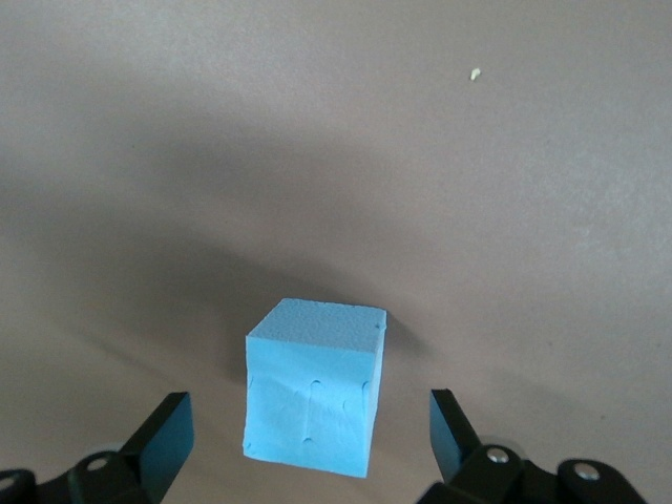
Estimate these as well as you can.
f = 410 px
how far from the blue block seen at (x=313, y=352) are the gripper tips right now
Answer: 0.8 in
